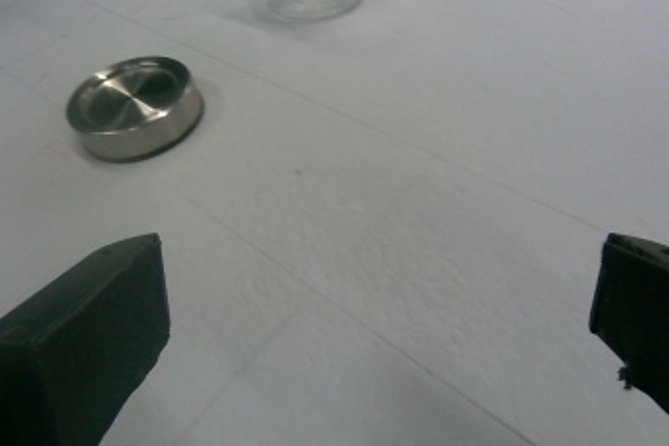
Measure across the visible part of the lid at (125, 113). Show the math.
Real span ≈ 6.7 cm
Edges: (80, 136), (193, 80)
Apparent span = √((193 − 80)² + (136 − 80)²) = 126 px
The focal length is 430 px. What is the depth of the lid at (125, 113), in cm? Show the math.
Depth = focal length × real span ÷ apparent span = 430 × 6.7 ÷ 126 = 22.9 cm
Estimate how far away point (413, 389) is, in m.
0.152
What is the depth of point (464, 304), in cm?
16.9
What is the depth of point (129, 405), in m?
0.156
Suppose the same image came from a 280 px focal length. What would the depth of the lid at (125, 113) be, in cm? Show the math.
Depth = focal length × real span ÷ apparent span = 280 × 6.7 ÷ 126 = 14.9 cm
